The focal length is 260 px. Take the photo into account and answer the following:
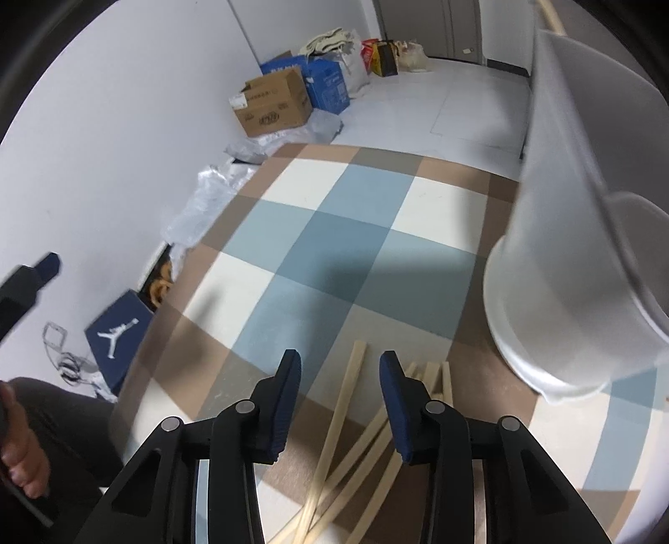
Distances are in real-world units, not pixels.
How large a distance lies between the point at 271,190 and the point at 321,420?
195 mm

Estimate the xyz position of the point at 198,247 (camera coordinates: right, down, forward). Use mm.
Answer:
(-133, -40, 211)

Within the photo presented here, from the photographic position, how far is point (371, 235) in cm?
17.5

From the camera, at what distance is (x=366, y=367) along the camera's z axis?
5.42 inches

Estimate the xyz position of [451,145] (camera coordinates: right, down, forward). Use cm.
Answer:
(40.5, -53.9, 78.6)

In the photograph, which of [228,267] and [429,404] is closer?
[429,404]

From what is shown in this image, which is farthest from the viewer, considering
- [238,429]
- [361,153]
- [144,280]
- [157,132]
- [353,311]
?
[144,280]

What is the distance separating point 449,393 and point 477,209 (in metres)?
0.132

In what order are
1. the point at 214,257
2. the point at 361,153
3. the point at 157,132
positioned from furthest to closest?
the point at 157,132, the point at 361,153, the point at 214,257

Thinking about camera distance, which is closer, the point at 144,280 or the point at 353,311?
the point at 353,311

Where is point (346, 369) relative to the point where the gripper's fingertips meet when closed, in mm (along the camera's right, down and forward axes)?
(2, 7, 10)

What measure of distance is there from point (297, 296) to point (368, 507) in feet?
0.444

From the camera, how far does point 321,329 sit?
0.502ft

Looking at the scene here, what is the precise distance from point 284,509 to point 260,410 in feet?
0.295

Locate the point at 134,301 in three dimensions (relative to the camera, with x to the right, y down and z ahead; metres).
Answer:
(-0.675, 0.035, 0.640)

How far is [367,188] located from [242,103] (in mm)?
900

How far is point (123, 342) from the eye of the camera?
0.539 m

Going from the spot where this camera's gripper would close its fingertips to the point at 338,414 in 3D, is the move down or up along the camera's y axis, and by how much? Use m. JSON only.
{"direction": "down", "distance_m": 0.030}

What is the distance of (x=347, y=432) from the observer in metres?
0.123

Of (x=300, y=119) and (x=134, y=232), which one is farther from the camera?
(x=300, y=119)

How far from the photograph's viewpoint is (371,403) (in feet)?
0.420

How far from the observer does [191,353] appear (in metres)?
0.164

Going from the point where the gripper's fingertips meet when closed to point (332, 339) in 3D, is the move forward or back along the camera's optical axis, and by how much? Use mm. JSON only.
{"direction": "forward", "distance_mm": 20}

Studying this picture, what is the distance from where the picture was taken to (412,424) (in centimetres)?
7.2

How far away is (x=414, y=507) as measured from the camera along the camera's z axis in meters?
0.095

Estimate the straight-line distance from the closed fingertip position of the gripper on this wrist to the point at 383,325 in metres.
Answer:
0.033

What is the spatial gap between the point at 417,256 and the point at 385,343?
0.060 metres
